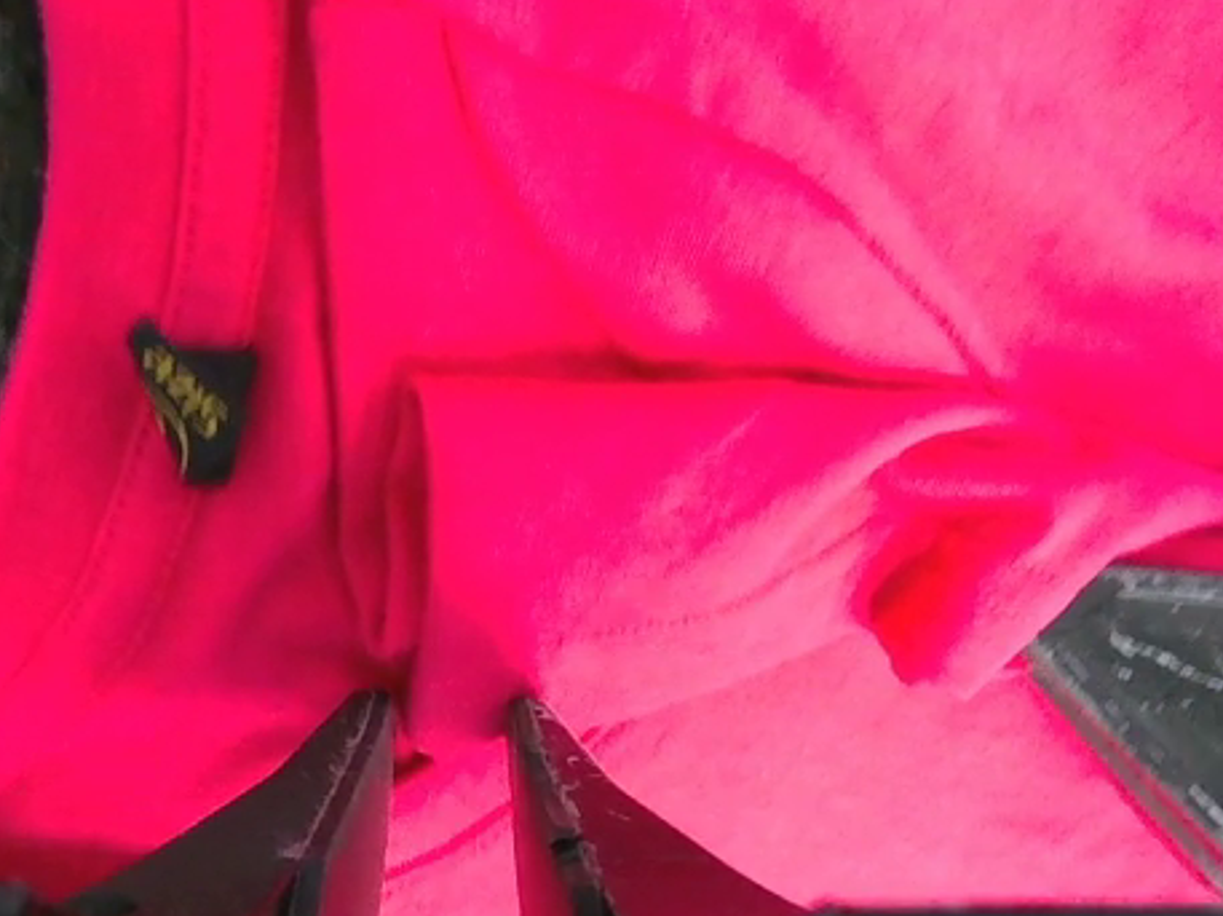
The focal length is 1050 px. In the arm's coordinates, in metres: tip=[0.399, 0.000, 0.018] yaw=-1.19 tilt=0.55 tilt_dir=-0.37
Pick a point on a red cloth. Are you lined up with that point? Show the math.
Red cloth: at (742, 320)
Going straight down, the gripper lands at: (445, 726)
Gap right in the image ≈ 0.037 m
Gap up in the image ≈ 0.056 m
Image right, in the arm's axes = (cos(yaw), sin(yaw)) = (cos(-1.19), sin(-1.19)) = (0.372, -0.928)
Image up, in the arm's axes = (-sin(yaw), cos(yaw)) = (0.928, 0.372)
Move = gap right · image right + gap up · image up = 0.037 · (0.372, -0.928) + 0.056 · (0.928, 0.372) = (0.066, -0.014) m
Target = tip + move = (0.399, 0.000) + (0.066, -0.014) = (0.465, -0.014) m
Length of the move = √(0.066² + (-0.014)²) = 0.067 m
Lined up (within 0.02 m)? 0.067 ≥ 0.02, so no
